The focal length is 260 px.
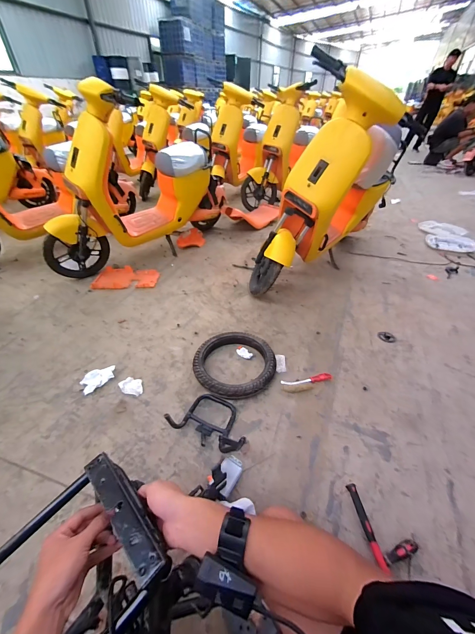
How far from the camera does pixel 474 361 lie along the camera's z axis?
4.147 ft

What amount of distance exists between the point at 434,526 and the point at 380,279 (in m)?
1.309

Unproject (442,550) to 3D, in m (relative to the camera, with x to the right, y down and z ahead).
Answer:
(0.564, 0.643, 0.725)

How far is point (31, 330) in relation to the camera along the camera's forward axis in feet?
4.331

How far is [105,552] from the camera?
37.9 cm

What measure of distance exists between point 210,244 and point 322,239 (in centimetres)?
98.1

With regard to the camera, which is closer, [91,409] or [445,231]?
[91,409]

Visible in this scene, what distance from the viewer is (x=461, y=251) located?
83.89 inches

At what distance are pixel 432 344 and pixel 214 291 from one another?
119.2cm

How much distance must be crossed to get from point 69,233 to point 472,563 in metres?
2.074

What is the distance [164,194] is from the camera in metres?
1.856

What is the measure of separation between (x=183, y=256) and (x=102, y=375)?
44.84 inches

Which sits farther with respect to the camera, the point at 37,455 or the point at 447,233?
the point at 447,233

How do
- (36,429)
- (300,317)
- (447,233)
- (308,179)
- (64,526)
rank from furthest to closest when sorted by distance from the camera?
(447,233) → (300,317) → (308,179) → (36,429) → (64,526)

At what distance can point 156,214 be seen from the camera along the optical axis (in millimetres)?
1850

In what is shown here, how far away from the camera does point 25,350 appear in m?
1.226

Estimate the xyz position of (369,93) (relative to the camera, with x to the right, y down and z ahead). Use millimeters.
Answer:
(522, -884, 1042)

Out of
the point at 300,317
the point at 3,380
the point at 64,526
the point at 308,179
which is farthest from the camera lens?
the point at 300,317

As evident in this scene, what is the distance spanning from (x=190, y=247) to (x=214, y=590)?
199.6 centimetres

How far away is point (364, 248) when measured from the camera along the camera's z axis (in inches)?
81.61

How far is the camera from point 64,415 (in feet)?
3.189

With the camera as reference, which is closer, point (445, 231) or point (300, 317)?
point (300, 317)

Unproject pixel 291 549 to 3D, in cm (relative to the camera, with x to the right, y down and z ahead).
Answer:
(6.7, 28.6, 32.4)
